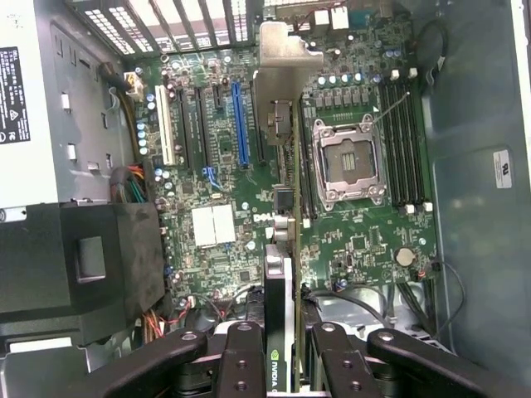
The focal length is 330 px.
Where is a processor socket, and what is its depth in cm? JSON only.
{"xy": [347, 149], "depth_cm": 36.5}
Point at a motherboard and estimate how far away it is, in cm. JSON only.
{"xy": [366, 235], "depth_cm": 36.9}
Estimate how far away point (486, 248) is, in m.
0.286
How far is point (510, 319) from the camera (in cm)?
26.4
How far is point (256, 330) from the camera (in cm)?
10.4
